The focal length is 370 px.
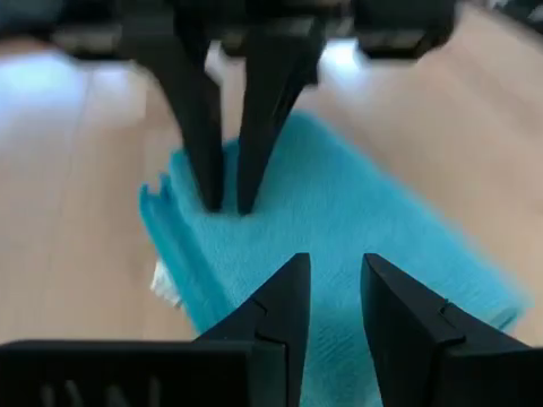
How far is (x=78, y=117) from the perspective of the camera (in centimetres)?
28.7

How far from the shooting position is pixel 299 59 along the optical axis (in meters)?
0.15

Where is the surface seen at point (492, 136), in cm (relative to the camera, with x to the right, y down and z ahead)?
(14.2, -4.3, 22.4)

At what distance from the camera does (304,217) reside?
173mm

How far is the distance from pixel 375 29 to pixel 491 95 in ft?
0.52

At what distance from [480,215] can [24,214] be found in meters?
0.25

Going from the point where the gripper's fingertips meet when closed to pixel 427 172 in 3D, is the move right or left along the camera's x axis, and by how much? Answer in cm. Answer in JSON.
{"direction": "right", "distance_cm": 7.2}

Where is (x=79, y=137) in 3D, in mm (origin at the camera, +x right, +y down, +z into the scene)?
(-134, -46, 268)

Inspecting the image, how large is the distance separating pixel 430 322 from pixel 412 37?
0.13 meters

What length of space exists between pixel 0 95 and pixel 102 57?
0.18 meters

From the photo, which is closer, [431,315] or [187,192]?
[431,315]

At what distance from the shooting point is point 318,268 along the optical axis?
0.506 ft

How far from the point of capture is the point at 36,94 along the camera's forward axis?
1.039ft

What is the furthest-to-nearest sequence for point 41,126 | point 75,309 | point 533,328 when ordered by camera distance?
point 41,126 > point 75,309 > point 533,328

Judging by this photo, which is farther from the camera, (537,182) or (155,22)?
(537,182)

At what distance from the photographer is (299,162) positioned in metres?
0.19

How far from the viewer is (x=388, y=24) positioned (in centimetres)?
13.7

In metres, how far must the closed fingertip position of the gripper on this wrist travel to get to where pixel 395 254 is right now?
0.05

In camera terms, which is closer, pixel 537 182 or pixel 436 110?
pixel 537 182

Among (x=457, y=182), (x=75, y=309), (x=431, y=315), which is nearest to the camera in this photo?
(x=431, y=315)

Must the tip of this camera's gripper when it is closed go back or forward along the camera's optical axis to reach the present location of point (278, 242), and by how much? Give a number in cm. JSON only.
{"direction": "forward", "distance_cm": 5.9}

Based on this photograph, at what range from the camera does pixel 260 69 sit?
150 millimetres

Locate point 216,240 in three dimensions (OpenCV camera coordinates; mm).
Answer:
(-25, 17, 172)

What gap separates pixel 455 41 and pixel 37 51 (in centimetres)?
39.6

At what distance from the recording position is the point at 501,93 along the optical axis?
0.26 metres

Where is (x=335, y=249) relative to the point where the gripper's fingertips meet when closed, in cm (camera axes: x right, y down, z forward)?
(0.9, 0.0, 5.1)
